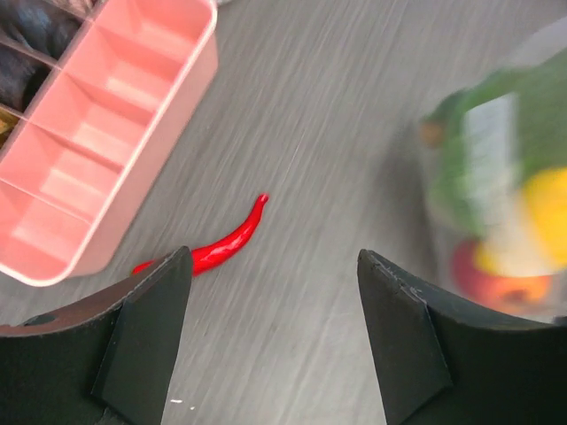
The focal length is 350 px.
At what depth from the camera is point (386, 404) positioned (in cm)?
11.3

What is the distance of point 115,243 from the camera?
0.35 m

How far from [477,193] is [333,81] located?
0.769 ft

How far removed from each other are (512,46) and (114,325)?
0.53m

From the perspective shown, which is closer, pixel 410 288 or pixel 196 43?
pixel 410 288

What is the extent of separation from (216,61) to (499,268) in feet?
1.13

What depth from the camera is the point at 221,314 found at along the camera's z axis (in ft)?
1.19

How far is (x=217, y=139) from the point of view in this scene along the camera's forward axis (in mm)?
394

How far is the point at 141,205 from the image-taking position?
0.38m

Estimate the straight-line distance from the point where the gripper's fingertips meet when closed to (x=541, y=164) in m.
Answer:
0.18

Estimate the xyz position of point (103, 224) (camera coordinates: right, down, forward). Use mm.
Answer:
(-158, 9, 302)

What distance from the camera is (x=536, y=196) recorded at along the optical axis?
216mm

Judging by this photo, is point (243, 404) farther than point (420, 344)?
Yes

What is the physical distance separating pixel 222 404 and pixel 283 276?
0.460 feet

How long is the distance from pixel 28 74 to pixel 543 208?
0.43 m

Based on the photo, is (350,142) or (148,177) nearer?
(148,177)

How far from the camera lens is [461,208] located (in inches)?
10.30

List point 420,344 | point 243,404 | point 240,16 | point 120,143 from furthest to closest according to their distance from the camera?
point 240,16 > point 120,143 > point 243,404 > point 420,344

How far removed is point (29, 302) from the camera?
0.36 metres

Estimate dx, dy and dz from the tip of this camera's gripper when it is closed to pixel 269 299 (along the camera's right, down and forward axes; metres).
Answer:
(-0.012, 0.071, 0.216)

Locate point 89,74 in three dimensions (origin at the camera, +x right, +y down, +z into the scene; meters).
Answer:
(-0.206, -0.148, 0.365)

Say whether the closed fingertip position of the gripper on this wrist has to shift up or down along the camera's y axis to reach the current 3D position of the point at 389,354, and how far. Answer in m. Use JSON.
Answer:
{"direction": "down", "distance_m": 0.026}

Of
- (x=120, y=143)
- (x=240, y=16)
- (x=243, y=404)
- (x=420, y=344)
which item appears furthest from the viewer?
(x=240, y=16)

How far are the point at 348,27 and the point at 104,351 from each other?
0.45 m

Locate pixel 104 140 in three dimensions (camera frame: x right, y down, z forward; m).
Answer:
(-0.199, -0.082, 0.384)

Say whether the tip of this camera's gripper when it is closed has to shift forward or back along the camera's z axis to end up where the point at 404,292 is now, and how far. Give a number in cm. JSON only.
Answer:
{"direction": "back", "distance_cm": 5.3}

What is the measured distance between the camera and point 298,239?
378 mm
